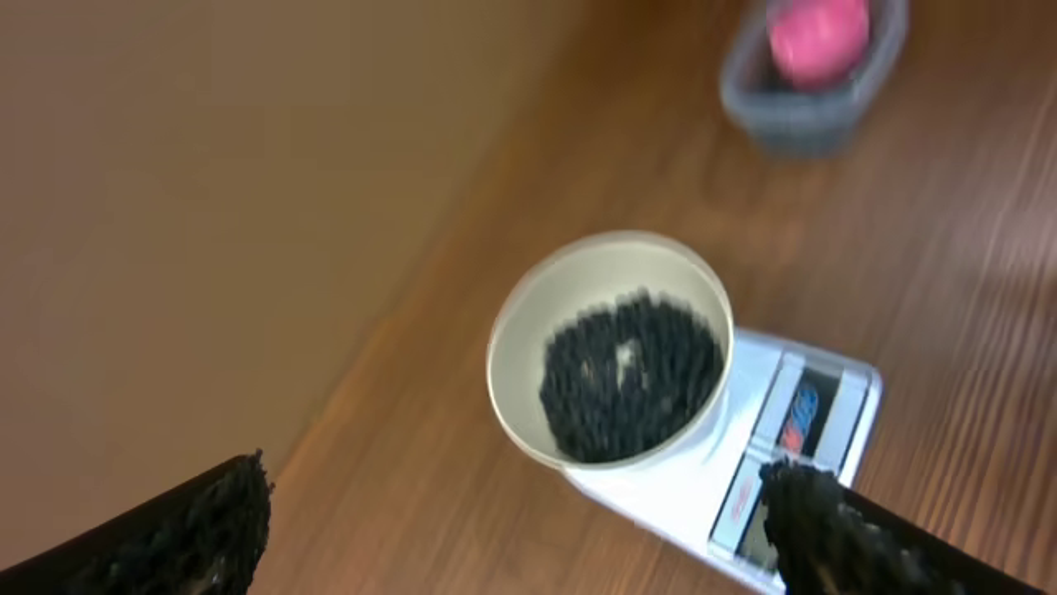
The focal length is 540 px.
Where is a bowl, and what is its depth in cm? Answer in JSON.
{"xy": [618, 263], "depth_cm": 39.1}
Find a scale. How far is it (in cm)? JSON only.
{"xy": [801, 390], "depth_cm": 35.3}
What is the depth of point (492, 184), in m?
0.634
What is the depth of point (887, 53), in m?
0.400
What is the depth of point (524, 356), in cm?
39.7
